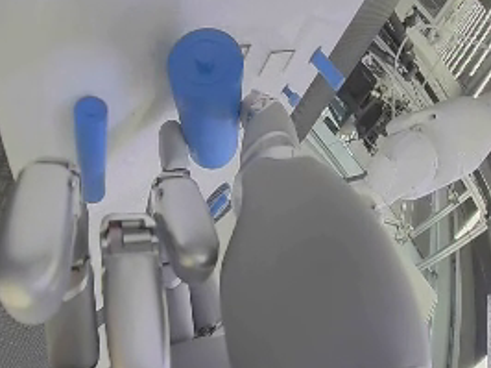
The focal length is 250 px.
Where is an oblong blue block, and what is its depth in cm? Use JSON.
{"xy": [91, 113], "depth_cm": 9.0}
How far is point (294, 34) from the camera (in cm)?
20.7
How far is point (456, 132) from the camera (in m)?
0.30
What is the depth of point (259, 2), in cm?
14.2
